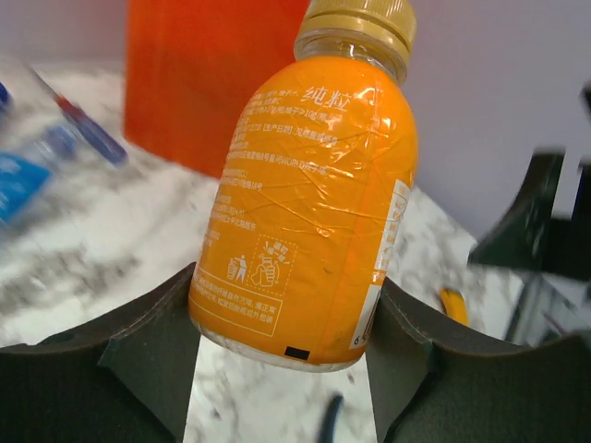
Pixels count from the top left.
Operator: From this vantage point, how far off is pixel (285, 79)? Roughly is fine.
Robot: 10 cm
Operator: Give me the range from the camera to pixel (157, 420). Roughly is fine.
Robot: 9 cm
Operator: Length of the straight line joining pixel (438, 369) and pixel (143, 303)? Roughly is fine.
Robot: 8 cm
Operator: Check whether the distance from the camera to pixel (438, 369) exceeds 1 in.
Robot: Yes
